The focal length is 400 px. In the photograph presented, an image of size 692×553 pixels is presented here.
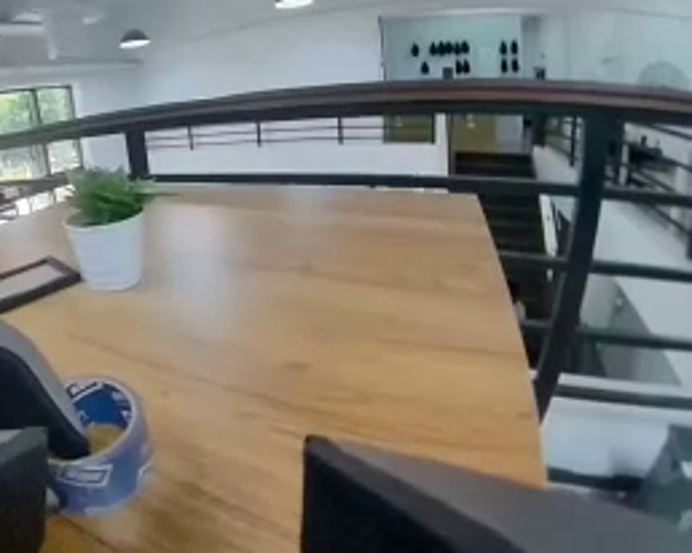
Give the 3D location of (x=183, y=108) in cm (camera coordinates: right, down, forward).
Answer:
(-44.0, -49.0, 104.8)

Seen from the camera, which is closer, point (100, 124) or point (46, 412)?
point (46, 412)

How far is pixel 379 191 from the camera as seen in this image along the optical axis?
0.90 metres

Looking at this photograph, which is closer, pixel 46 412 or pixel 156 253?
pixel 46 412

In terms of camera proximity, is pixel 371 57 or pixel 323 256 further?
pixel 371 57

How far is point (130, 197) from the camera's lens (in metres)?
0.44

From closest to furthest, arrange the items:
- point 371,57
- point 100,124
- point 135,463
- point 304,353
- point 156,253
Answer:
point 135,463
point 304,353
point 156,253
point 100,124
point 371,57

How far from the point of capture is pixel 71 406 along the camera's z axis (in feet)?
0.68

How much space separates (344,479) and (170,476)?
0.22 meters

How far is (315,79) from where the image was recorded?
573.0 centimetres

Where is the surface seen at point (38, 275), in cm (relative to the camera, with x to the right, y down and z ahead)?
(-42.8, 0.5, 46.4)

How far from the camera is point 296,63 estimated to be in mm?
5580

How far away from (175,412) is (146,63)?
6875 mm

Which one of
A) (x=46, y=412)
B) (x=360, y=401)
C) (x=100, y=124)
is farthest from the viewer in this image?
(x=100, y=124)

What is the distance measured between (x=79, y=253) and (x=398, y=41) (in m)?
6.33

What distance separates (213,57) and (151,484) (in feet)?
21.39

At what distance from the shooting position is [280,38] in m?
5.39

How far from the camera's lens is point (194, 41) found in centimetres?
532.1

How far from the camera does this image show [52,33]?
12.410ft

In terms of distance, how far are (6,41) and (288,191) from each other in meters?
5.52

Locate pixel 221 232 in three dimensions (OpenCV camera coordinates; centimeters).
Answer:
(-20.7, -7.5, 66.8)

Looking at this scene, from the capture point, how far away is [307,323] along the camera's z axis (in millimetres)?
431

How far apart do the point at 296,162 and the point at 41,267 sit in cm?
530.6
